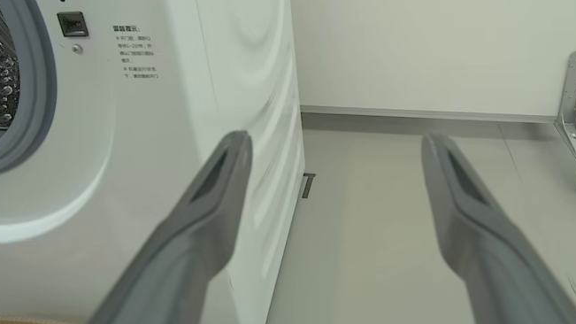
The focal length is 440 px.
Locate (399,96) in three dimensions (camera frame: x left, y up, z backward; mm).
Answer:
(-245, 142, -937)

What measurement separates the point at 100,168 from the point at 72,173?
44 mm

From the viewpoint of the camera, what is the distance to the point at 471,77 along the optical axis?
875mm

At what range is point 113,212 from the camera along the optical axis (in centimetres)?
43.9

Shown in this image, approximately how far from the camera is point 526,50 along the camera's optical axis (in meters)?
0.813

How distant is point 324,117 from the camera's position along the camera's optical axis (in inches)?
43.65

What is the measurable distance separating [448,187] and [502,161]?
91.5 cm

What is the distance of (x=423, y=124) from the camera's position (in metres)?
1.042

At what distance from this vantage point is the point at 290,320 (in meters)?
0.641

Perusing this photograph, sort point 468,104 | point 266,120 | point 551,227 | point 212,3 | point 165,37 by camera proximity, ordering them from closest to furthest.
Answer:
point 165,37
point 212,3
point 266,120
point 551,227
point 468,104

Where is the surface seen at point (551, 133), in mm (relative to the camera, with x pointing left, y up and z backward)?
(-609, 63, -966)

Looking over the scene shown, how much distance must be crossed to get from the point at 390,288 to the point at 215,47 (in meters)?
0.455

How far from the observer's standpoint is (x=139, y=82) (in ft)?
1.148

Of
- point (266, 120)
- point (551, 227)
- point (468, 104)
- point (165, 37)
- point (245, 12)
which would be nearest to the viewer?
point (165, 37)

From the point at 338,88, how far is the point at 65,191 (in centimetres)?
63.3

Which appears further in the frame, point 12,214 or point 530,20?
point 530,20

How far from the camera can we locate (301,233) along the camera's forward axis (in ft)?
2.557

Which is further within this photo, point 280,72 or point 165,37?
point 280,72

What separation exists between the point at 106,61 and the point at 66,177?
0.513 feet

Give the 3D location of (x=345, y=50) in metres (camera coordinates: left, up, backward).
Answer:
(-0.121, 0.236, -0.897)

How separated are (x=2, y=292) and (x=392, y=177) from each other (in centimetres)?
65.1

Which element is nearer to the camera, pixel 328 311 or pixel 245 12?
pixel 245 12

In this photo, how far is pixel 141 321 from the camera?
0.064 m
